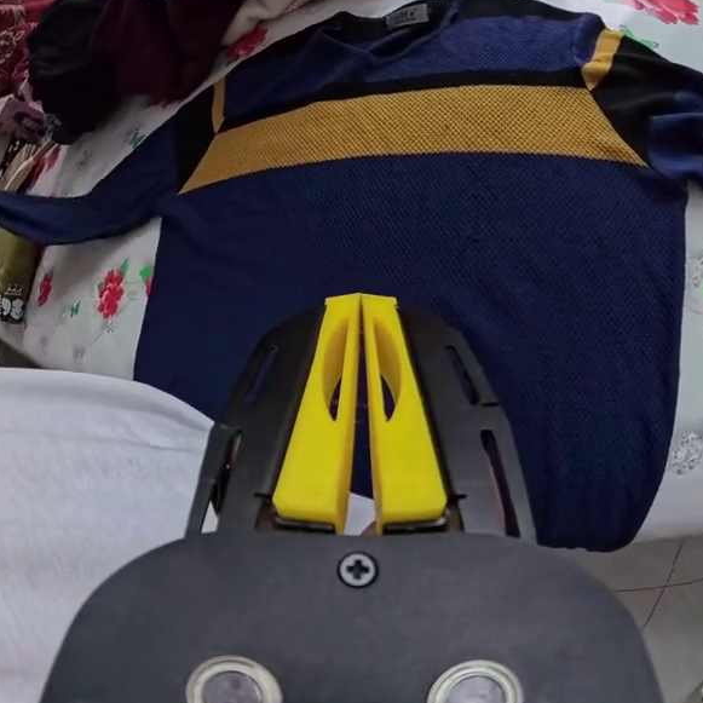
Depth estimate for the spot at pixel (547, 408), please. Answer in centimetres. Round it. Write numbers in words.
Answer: Twenty-seven centimetres.
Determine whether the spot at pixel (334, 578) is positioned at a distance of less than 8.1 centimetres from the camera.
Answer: Yes.
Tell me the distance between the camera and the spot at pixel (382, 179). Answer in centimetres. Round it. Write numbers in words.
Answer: Thirty-three centimetres.
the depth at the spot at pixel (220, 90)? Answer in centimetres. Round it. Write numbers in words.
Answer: Forty-four centimetres.
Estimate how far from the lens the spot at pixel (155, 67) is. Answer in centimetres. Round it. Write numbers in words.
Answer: Forty-four centimetres.
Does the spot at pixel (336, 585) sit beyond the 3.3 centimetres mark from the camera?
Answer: Yes.
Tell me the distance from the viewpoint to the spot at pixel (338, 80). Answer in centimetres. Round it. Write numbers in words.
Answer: Thirty-four centimetres.
